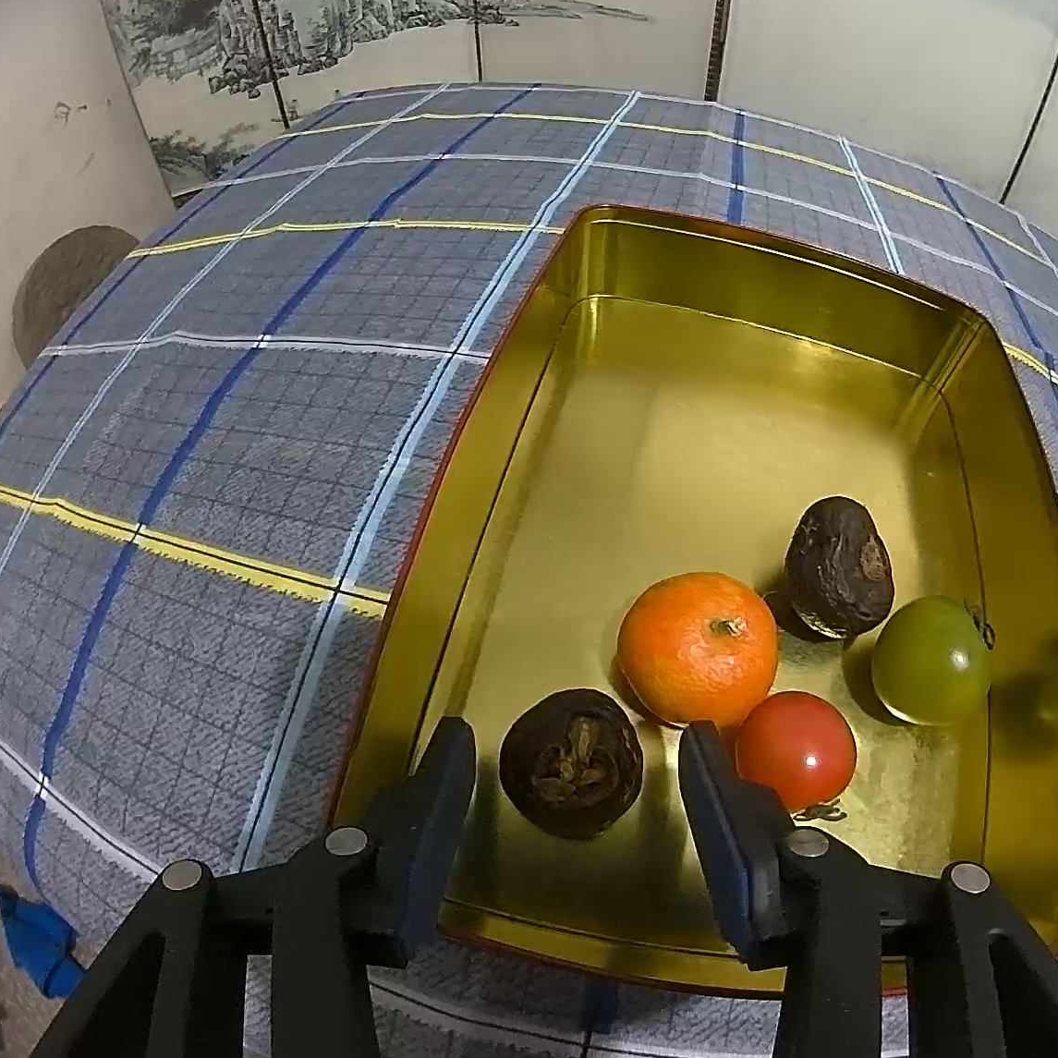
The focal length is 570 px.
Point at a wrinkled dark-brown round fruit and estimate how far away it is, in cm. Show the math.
Pixel: (571, 761)
Edges: (515, 809), (630, 723)
Span in pixels = √((630 − 515)² + (809 − 723)²) = 144 px
Actual span ≈ 3.4 cm
Depth = focal length × actual span / span in pixels = 570 × 3.4 / 144 = 13.5 cm
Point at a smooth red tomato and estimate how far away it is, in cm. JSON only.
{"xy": [796, 748], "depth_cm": 12.2}
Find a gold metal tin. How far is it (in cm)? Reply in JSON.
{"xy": [1024, 476], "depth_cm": 14.6}
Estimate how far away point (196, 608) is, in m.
0.163
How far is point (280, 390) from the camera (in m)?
0.207
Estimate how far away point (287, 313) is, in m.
0.231
